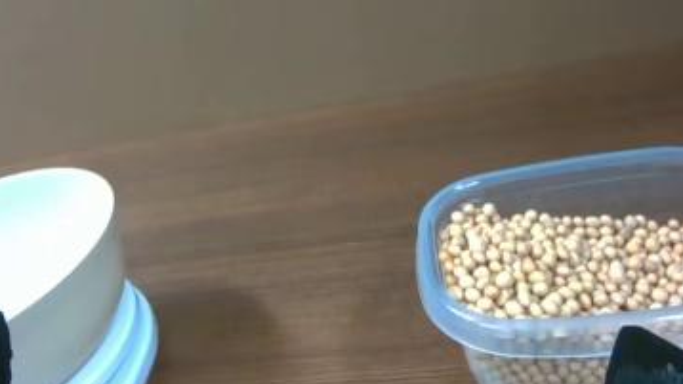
<question>How far off are the gripper fingertips from the white bowl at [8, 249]? A rough figure will do. Spell it out.</question>
<answer>Thirty-six centimetres.</answer>
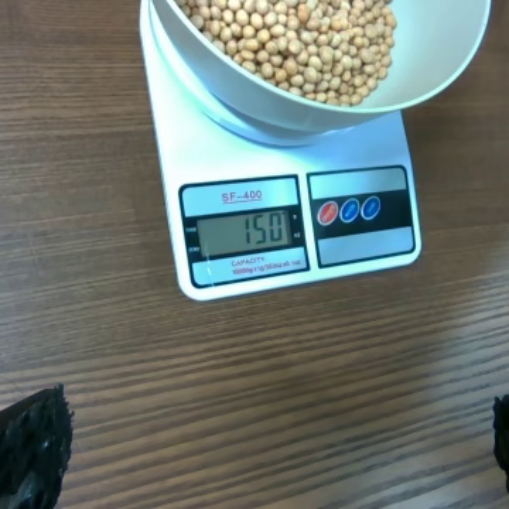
<question>How far off are the gripper fingertips from the scale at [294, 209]? A rough figure will do. Spell it out.</question>
<answer>Eighteen centimetres.</answer>
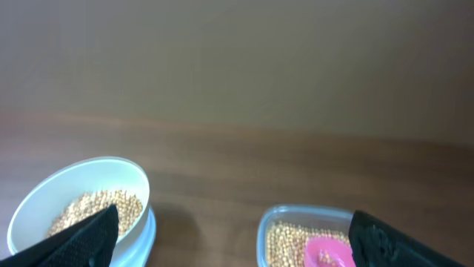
<question>How far off are the gripper fingertips from the pink scoop? A rough figure will do. Spell it out.</question>
<answer>Thirty centimetres.</answer>
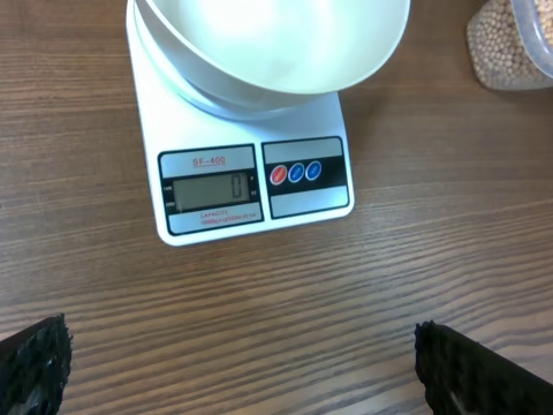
<question>How far off are the gripper fingertips from the scale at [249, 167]? A rough figure will do. Spell it out.</question>
<answer>Eighteen centimetres.</answer>
